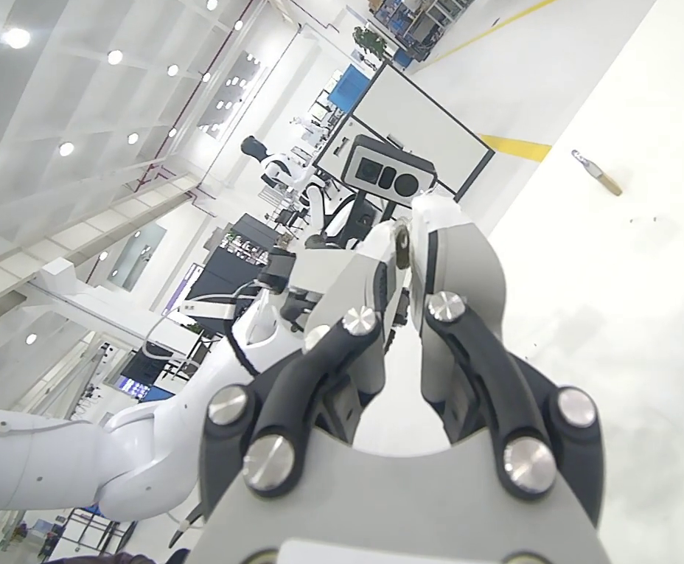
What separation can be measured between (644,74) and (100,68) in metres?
5.05

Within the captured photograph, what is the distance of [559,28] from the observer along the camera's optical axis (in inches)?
74.79

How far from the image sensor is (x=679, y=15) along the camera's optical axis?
1.064 feet

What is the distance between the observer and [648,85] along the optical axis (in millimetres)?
335

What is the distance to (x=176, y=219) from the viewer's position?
5.64 meters

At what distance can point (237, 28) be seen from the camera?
203.72 inches

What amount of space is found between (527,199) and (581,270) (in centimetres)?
16.6

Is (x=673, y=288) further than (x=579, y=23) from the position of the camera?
No

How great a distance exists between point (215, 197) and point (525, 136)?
5054mm

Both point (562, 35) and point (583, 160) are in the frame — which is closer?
point (583, 160)

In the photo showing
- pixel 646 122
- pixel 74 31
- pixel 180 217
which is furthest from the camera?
pixel 180 217

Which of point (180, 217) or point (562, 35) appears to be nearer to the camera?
point (562, 35)

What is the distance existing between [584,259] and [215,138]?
634.4 cm

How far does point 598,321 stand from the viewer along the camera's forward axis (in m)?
0.30

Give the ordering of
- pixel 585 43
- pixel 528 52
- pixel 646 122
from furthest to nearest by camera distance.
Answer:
pixel 528 52 > pixel 585 43 > pixel 646 122

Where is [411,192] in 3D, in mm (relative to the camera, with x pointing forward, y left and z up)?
(256, -53, 68)

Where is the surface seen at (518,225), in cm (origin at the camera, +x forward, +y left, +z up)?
(45.8, -24.6, 7.7)

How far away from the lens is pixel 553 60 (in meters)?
1.80

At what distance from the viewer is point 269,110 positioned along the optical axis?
18.548 feet

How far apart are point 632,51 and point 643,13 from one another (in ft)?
5.40

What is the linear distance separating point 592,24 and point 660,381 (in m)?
2.37

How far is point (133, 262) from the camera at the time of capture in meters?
5.73

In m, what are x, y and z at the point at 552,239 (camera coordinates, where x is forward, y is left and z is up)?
(0.392, -0.252, 0.049)
